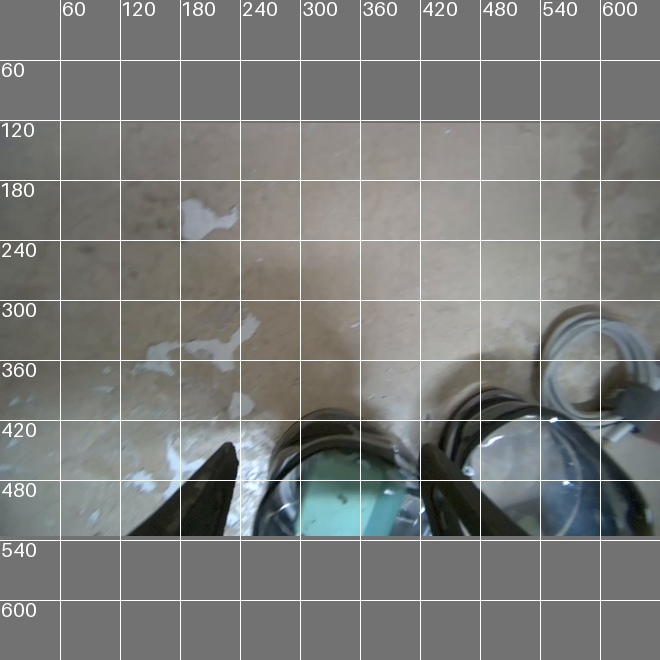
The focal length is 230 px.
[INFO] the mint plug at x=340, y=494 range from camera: 101 mm
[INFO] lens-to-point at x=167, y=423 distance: 127 mm
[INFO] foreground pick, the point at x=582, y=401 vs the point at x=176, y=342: the point at x=176, y=342
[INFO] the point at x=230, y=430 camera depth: 130 mm
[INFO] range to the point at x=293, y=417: 134 mm
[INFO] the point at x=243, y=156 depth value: 129 mm
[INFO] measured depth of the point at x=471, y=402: 141 mm
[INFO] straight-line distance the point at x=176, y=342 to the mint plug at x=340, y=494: 110 mm
